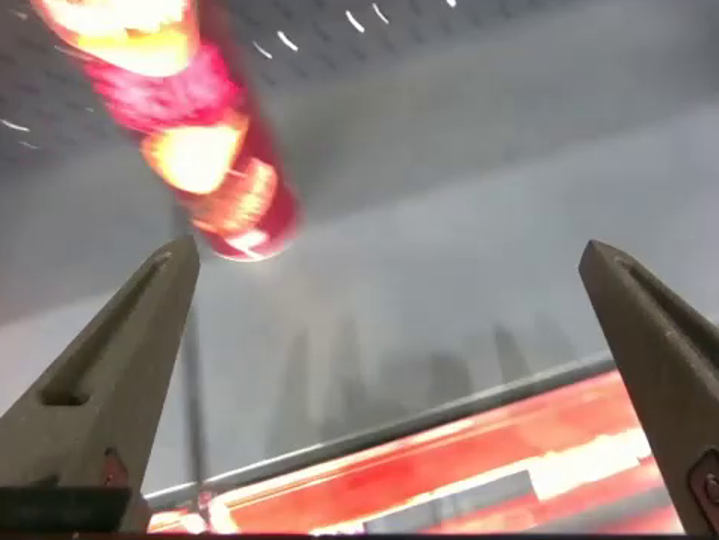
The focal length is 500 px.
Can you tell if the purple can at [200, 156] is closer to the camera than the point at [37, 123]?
Yes.
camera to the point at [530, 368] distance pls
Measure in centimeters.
24.0 centimeters.
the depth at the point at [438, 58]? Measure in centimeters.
39.7 centimeters.
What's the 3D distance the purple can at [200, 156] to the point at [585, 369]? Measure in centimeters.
21.4 centimeters.
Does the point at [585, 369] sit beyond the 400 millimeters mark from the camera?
No.
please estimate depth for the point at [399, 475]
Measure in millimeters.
236 millimeters.
